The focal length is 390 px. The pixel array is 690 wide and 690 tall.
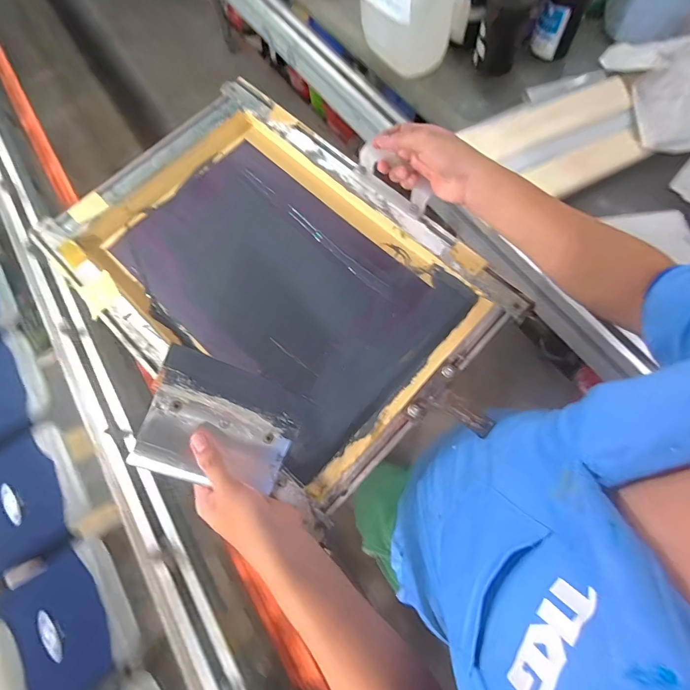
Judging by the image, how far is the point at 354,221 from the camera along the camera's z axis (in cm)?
55.8

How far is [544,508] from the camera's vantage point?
0.269 meters

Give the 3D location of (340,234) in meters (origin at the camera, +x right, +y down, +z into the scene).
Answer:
(-0.006, -0.157, 0.554)

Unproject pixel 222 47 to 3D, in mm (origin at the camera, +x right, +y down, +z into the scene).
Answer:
(-651, -1583, 2068)

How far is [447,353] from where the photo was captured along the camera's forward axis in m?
0.464

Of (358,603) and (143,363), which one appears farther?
(143,363)

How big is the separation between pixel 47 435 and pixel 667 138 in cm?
135.0

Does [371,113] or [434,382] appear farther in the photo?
[371,113]

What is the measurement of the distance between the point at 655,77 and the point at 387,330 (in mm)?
846

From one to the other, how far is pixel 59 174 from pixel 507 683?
65.54 inches

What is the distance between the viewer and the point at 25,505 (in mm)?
669

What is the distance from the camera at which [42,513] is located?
66.3 centimetres

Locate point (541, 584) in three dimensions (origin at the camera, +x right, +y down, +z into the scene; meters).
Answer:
(0.115, 0.140, 0.228)

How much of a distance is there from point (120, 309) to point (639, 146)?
1023mm

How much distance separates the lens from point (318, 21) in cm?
111.3

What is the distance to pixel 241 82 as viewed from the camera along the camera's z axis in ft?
1.986

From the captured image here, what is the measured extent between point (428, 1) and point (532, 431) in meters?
1.008

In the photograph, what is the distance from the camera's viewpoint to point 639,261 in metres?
0.405

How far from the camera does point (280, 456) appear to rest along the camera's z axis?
405mm

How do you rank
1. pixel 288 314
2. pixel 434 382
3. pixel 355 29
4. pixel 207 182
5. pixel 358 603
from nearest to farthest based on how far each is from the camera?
pixel 358 603 < pixel 434 382 < pixel 288 314 < pixel 207 182 < pixel 355 29

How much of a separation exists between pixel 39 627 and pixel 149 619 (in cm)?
16.5

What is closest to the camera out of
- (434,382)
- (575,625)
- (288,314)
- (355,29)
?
(575,625)

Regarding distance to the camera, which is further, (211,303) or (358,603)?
(211,303)
